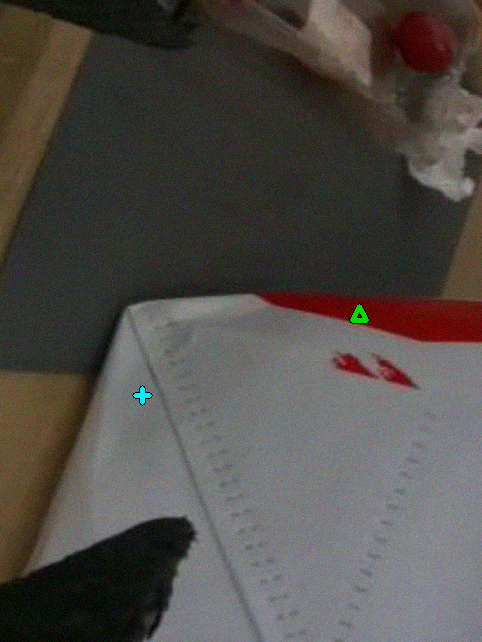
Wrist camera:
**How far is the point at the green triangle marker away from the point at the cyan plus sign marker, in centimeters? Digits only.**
7.4

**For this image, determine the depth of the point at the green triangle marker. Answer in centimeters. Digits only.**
24.2

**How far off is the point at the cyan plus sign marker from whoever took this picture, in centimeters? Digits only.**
22.3

